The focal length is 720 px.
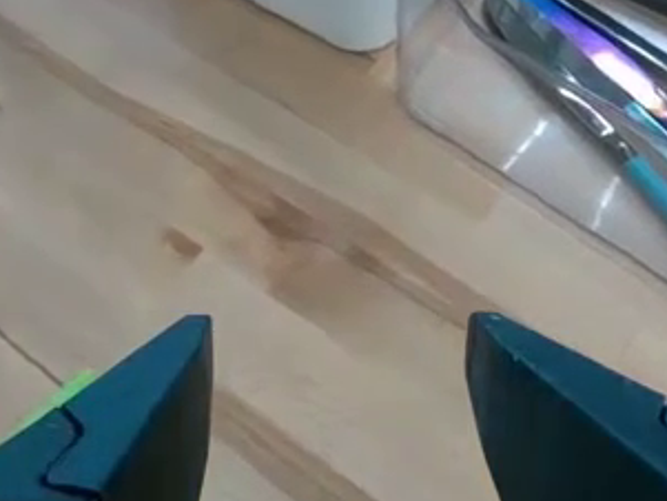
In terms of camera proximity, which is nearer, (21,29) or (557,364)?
(557,364)

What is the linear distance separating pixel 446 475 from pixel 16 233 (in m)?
0.22

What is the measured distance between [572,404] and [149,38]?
1.212 feet

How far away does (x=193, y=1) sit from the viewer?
0.41m

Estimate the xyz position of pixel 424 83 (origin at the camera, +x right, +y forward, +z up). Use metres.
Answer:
(0.048, 0.386, 0.089)

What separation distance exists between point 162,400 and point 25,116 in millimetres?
337

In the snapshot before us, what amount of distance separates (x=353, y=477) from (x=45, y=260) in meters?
0.17

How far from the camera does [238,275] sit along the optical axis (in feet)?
1.07

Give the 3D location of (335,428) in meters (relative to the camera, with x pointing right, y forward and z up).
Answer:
(0.000, 0.295, -0.072)

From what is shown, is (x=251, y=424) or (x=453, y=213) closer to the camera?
(x=251, y=424)

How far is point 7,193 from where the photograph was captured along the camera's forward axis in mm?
344

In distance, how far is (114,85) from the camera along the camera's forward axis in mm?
380

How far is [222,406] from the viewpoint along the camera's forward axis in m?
0.30

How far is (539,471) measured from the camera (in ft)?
0.28

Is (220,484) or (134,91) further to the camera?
(134,91)

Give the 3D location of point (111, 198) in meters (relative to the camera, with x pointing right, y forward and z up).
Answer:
(-0.108, 0.345, 0.026)

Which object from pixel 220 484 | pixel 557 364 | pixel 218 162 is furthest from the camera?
pixel 218 162

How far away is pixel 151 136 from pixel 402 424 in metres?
0.19

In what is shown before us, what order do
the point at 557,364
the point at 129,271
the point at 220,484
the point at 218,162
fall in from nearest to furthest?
the point at 557,364, the point at 220,484, the point at 129,271, the point at 218,162

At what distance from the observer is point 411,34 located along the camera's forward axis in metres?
0.40

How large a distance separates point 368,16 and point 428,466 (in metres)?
0.22

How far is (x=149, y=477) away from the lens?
71 mm

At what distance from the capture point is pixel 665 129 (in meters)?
0.36
